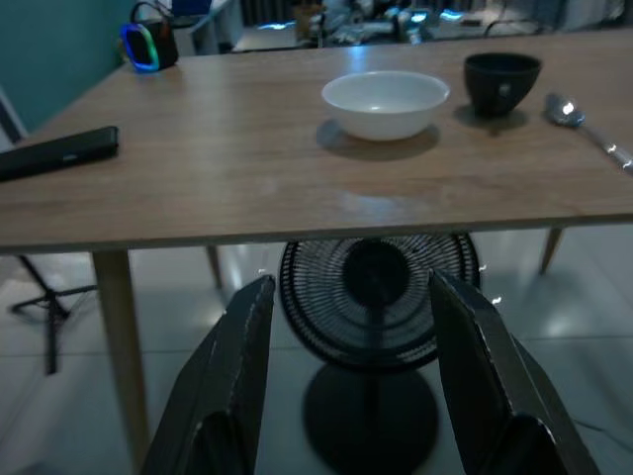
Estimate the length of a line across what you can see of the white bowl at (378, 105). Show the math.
Actual size ≈ 13.0 cm
Opposite edges: (327, 105), (438, 105)
Apparent size = 438 − 327 = 111 px
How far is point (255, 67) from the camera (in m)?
0.868
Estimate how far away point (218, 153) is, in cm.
53.3
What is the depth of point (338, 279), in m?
0.725
